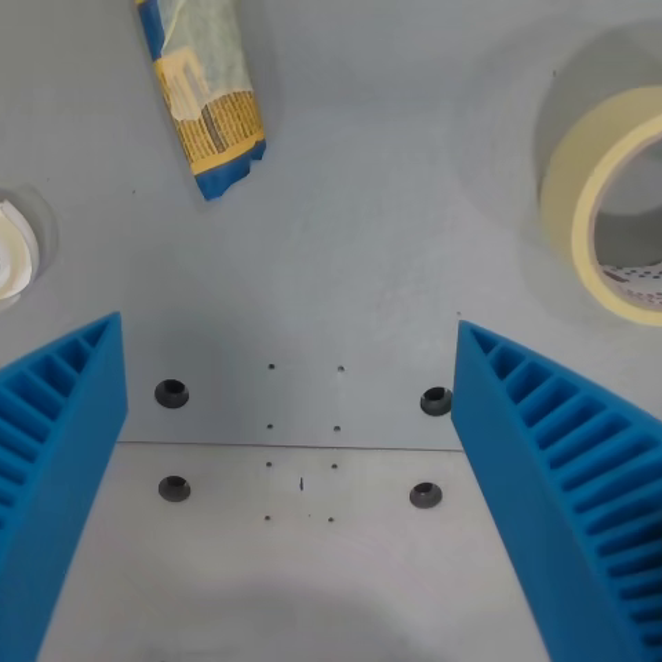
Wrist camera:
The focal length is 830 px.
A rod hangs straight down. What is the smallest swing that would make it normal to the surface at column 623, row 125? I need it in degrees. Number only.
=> 89
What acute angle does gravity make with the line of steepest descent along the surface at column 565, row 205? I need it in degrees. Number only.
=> 0
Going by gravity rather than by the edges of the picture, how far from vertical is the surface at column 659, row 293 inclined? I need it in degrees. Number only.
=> 4
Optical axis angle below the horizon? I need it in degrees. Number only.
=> 65
